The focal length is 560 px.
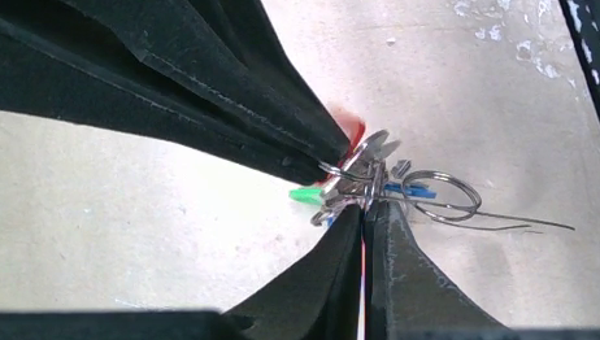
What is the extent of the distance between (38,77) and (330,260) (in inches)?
2.36

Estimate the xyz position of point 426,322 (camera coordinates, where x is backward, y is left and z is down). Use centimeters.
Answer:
(-7.7, -1.8, 2.1)

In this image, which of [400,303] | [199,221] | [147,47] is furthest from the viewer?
[199,221]

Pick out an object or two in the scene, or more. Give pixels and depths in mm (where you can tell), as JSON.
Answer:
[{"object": "keys", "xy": [364, 179], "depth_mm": 151}, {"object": "red-headed key", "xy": [355, 134]}, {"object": "keyring", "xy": [446, 196]}]

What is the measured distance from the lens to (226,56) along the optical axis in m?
0.113

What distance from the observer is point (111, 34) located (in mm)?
107

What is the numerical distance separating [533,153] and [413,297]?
0.224 meters

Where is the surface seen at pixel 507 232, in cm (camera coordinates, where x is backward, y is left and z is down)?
(-28.1, -10.8, 3.3)

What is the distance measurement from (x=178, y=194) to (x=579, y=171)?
0.225 m

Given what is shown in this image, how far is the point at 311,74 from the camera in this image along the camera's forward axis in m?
0.325

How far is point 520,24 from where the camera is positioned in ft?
0.952

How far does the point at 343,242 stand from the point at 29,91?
6.3 cm

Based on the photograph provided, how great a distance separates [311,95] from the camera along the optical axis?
14.4 cm

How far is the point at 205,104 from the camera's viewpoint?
0.396ft

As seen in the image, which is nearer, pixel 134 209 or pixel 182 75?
pixel 182 75

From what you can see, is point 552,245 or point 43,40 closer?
point 43,40

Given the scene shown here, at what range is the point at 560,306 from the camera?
0.269 m

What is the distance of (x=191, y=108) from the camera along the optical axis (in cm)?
11.8
